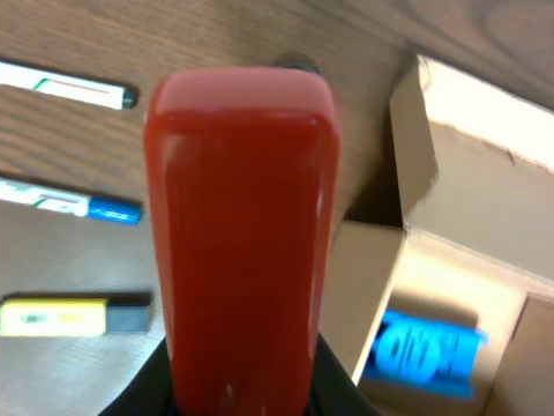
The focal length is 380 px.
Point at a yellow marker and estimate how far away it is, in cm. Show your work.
Pixel: (30, 317)
Opposite edges: (71, 297), (71, 335)
Span in the image = 335 - 297 = 38 px
True span: about 2.8 cm
Distance = focal length * true span / span in the image = 380 * 2.8 / 38 = 28.0 cm
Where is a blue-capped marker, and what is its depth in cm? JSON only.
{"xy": [40, 197], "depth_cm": 27.2}
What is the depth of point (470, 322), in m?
0.326
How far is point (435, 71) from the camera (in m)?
0.282
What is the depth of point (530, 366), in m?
0.306
